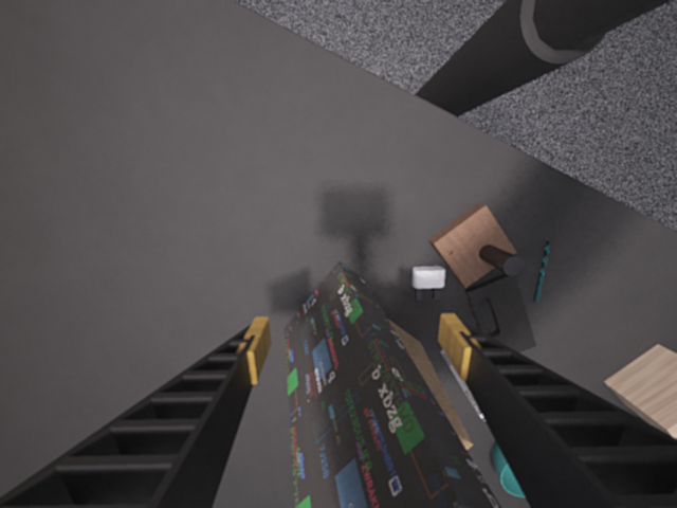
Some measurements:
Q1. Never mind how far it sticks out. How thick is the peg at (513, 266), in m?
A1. 0.020

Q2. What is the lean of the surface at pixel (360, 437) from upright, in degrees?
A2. 15

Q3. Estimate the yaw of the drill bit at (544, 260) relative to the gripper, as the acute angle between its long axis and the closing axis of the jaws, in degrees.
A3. 90

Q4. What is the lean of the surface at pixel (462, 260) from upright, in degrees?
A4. 90

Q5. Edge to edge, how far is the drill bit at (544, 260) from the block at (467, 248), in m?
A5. 0.046

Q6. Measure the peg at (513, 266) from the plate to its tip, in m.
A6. 0.046

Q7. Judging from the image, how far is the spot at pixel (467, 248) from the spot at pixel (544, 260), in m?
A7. 0.109

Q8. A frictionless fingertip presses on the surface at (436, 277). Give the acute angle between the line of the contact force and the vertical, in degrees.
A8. 1

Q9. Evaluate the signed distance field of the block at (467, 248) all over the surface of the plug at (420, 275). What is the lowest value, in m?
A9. 0.005

